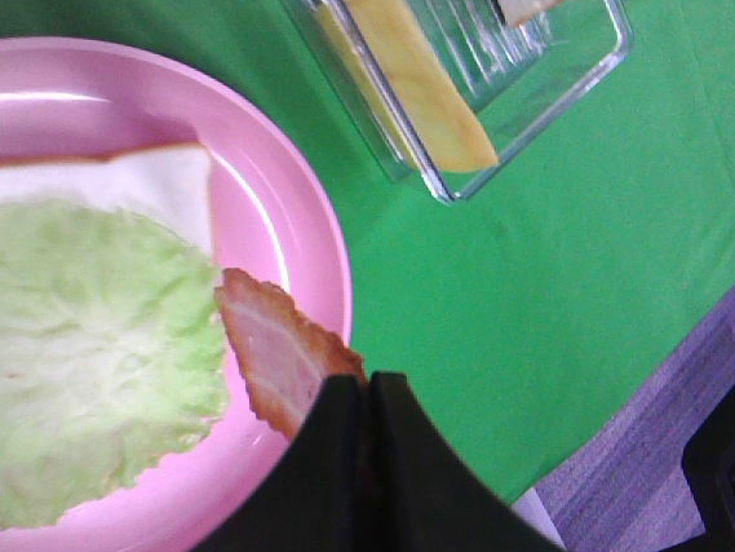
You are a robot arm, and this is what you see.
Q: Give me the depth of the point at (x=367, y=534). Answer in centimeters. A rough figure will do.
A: 10cm or so.
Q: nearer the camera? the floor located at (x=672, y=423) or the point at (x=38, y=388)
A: The point at (x=38, y=388) is closer to the camera.
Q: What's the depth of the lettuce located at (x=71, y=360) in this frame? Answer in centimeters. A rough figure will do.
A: About 22cm.
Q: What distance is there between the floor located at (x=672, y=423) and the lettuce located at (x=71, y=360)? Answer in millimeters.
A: It comes to 1702mm.
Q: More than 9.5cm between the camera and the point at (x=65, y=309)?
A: yep
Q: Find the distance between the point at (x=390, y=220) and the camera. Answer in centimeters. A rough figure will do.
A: I'd say 31cm.
